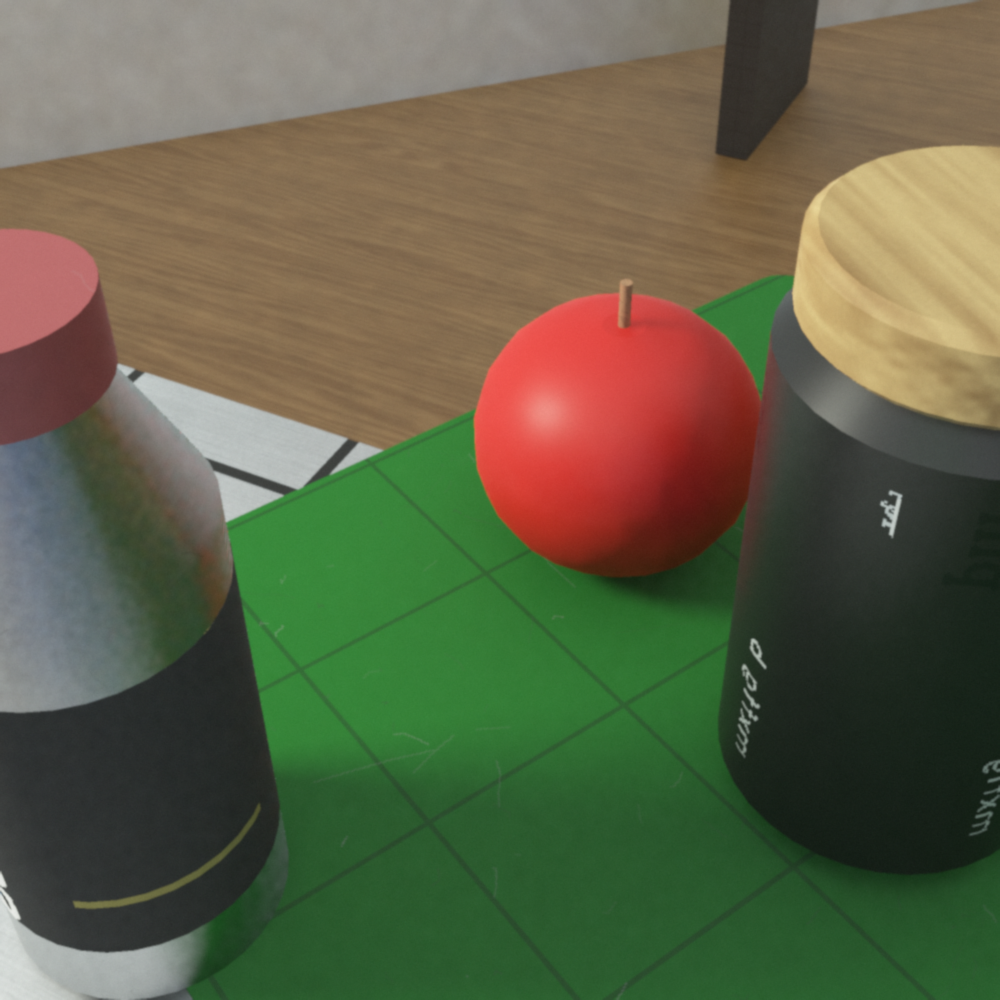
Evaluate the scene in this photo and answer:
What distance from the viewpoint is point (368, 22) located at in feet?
8.214

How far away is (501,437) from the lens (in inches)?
11.41

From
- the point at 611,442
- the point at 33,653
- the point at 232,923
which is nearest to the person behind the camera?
the point at 33,653

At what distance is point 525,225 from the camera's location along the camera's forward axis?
2274 millimetres

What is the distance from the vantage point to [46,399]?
173 mm

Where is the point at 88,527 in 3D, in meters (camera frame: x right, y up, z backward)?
(-0.053, -0.004, -0.183)

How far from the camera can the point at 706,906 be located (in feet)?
0.830

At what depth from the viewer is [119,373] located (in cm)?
19.2

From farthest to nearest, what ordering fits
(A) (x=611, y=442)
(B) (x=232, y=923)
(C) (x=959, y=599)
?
(A) (x=611, y=442)
(B) (x=232, y=923)
(C) (x=959, y=599)

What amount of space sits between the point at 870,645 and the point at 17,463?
127 mm

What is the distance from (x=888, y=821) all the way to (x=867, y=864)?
0.043ft

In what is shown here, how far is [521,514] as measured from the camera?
0.961 ft

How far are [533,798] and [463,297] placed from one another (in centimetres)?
188.4

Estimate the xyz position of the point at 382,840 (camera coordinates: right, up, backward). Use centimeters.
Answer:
(-2.2, -6.4, -26.4)

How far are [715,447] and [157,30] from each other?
232.6cm

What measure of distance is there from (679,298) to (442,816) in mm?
1897

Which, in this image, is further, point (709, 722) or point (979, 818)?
point (709, 722)

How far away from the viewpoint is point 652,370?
0.281m

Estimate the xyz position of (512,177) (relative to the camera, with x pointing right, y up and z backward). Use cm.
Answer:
(2.1, 54.4, -239.3)

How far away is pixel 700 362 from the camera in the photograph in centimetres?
28.5

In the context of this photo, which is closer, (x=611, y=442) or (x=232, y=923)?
(x=232, y=923)

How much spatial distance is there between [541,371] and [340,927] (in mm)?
113
